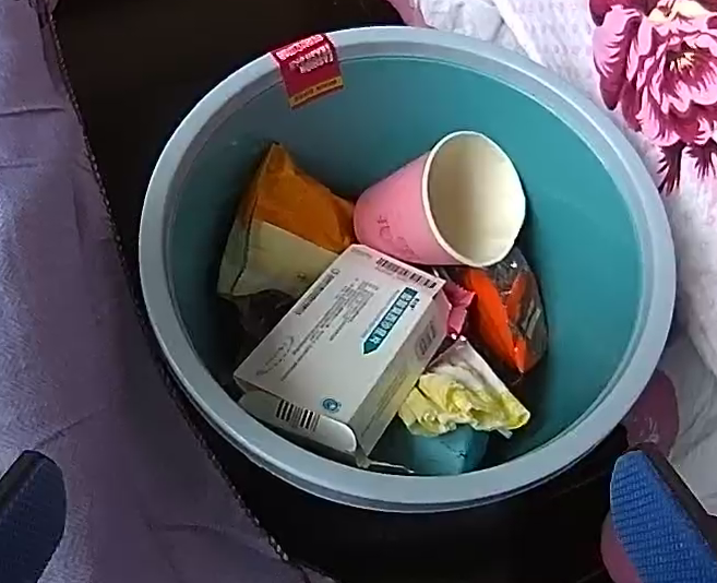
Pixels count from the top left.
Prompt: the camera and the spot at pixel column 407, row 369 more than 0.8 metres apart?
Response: No

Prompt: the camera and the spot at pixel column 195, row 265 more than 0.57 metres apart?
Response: No

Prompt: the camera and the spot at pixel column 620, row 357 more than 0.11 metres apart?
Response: Yes

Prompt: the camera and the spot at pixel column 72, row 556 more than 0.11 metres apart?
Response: Yes

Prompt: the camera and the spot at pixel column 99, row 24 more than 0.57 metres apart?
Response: Yes

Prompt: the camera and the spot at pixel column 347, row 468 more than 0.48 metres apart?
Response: No

